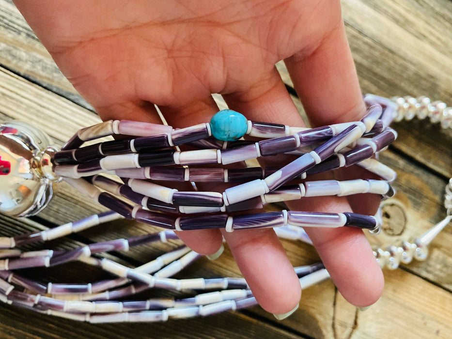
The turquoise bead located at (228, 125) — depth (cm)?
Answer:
15.9 centimetres
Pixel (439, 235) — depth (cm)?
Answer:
22.1 centimetres
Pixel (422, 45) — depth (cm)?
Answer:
22.8 centimetres
